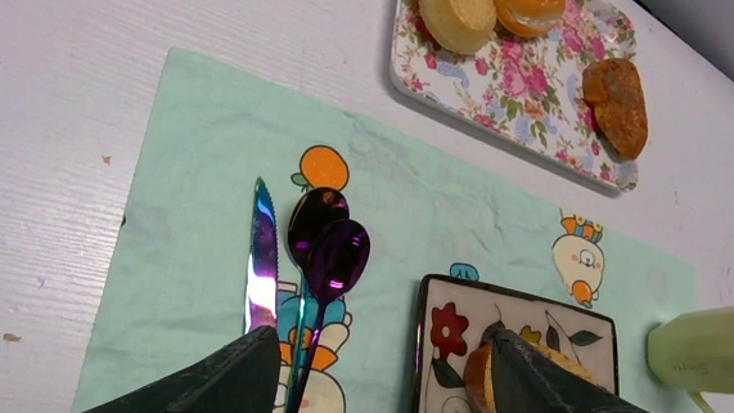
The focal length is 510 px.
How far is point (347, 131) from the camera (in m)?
0.357
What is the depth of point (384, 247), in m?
0.359
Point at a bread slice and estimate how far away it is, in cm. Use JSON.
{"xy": [612, 90], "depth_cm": 49.6}
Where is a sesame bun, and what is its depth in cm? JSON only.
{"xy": [455, 0], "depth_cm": 37.8}
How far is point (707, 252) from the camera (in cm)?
59.7
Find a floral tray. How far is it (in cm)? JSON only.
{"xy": [516, 90], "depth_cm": 45.4}
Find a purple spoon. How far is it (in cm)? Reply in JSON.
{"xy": [338, 257], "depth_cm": 31.4}
